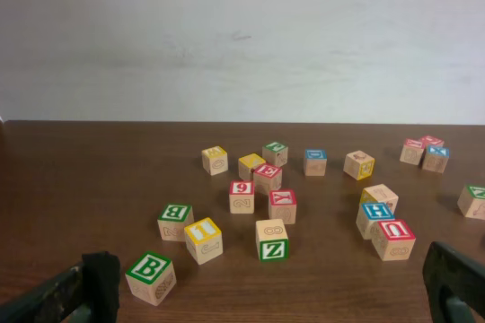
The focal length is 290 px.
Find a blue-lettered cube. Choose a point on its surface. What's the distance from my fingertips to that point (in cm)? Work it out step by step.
Where the fingertips would meet: pixel (259, 265), depth ≈ 9.5 cm
Blue-lettered cube: pixel (374, 212), depth ≈ 33.0 cm
Forward = object depth − fingertip depth = 33.0 − 9.5 = 23.5 cm
Right of the fingertips ≈ 12.8 cm
Down from the fingertips ≈ 2.3 cm
Distance = √(forward² + right² + down²) = √(23.5² + 12.8² + 2.3²) = 26.9 cm
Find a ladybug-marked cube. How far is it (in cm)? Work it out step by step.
Position in the image: (151, 278)
Opposite edges: (136, 296), (166, 258)
Apparent size = √((166 − 136)² + (296 − 258)²) = 48 px
Actual size ≈ 4.2 cm
Depth = focal length × actual size / apparent size = 290 × 4.2 / 48 = 25.4 cm
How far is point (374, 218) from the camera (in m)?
0.321
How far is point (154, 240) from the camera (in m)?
0.333
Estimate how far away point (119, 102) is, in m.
0.606
